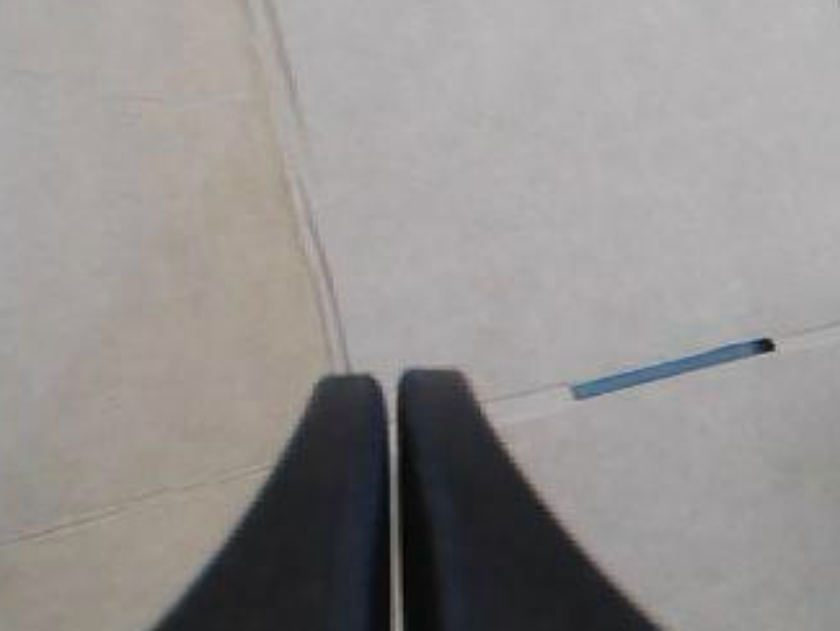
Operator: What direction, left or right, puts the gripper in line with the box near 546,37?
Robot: right
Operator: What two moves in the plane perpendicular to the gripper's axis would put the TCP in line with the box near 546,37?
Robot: right by 4.3 centimetres, then down by 2.3 centimetres
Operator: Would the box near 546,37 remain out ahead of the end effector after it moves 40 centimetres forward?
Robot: no
